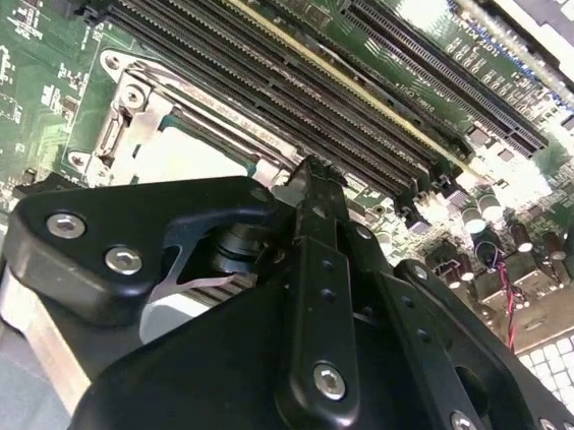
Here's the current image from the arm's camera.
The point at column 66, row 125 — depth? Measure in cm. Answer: 17.2
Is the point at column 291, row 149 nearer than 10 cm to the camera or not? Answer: No
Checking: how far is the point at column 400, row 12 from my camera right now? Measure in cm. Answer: 12.8
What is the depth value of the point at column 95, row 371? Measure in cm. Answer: 6.2
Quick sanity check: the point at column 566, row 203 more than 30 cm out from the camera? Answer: No
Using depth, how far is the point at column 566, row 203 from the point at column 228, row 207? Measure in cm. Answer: 15.1
